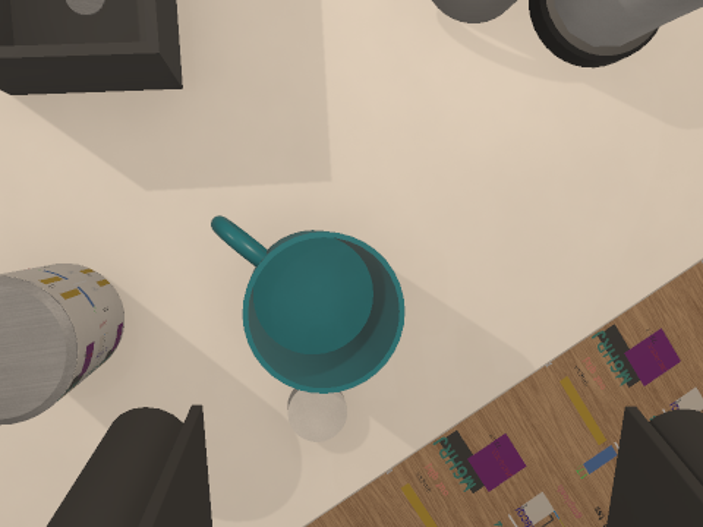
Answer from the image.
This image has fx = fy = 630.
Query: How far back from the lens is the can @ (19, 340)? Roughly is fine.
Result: approximately 0.30 meters
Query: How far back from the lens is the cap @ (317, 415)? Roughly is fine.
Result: approximately 0.42 meters
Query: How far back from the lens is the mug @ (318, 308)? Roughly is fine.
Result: approximately 0.43 meters
